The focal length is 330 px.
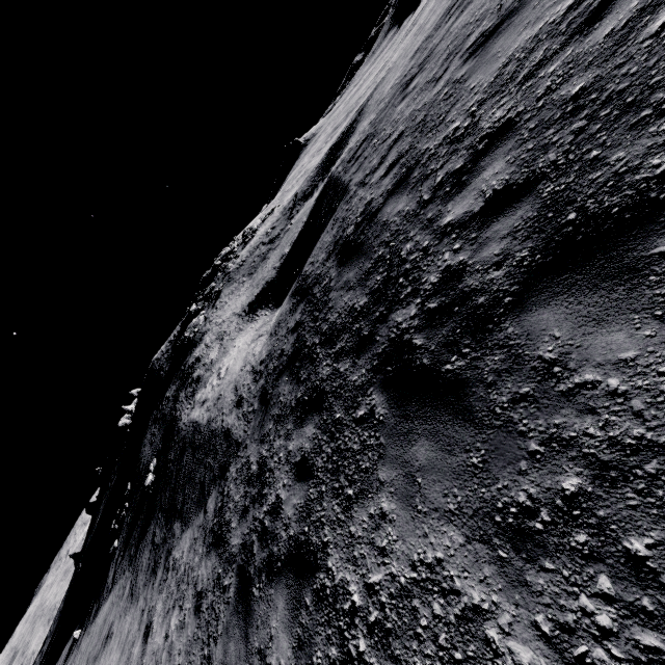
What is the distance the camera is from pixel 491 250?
3.05 meters

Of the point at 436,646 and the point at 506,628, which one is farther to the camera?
the point at 436,646

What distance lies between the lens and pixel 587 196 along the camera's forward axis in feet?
7.81

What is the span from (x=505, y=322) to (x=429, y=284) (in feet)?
4.14

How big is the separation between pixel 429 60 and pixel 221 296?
85.4ft

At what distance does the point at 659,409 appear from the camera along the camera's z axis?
159cm

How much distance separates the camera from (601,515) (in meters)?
1.63

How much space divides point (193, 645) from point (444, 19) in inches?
628

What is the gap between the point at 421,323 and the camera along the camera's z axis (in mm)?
3586

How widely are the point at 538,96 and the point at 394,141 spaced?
14.8 ft

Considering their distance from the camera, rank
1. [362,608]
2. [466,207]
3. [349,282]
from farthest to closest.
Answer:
[349,282]
[466,207]
[362,608]

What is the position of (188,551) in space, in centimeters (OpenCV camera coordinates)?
(-373, 567, 862)

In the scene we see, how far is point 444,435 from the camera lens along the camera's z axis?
270 centimetres

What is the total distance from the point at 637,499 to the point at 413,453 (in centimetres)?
159

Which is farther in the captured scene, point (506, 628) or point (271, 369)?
point (271, 369)

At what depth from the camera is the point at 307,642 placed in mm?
3145

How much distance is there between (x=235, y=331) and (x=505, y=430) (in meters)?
19.5

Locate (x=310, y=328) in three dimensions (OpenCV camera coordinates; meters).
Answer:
(-0.48, -0.08, 7.12)

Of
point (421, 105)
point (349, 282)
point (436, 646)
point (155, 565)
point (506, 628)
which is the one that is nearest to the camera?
point (506, 628)

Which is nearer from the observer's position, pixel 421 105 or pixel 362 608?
pixel 362 608

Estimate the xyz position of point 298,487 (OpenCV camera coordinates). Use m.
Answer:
(-0.47, 2.17, 4.64)

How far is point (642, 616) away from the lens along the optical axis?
1382 millimetres

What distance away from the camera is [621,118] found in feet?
7.80
